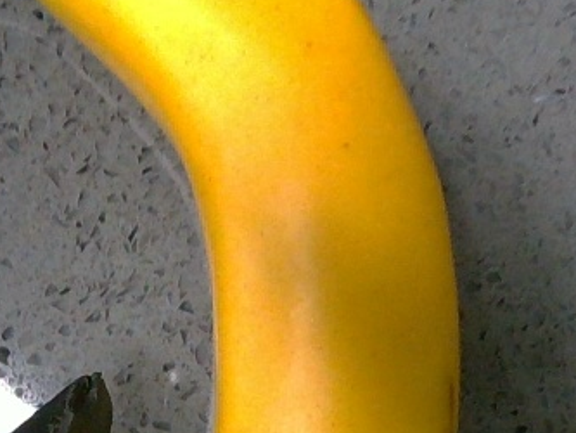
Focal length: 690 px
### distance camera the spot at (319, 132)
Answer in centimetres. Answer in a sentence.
The camera is separated from the spot at (319, 132) by 9.3cm.

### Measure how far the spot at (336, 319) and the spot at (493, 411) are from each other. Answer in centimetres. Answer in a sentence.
The distance separating the spot at (336, 319) and the spot at (493, 411) is roughly 5.9cm.

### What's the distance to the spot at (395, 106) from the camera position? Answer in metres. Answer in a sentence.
Measured from the camera, the spot at (395, 106) is 0.099m away.

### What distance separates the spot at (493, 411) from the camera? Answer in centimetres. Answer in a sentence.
In this image, the depth of the spot at (493, 411) is roughly 13.0cm.

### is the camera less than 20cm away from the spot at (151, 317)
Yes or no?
Yes.

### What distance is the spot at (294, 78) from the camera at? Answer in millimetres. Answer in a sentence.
The estimated depth of the spot at (294, 78) from the camera is 95mm.

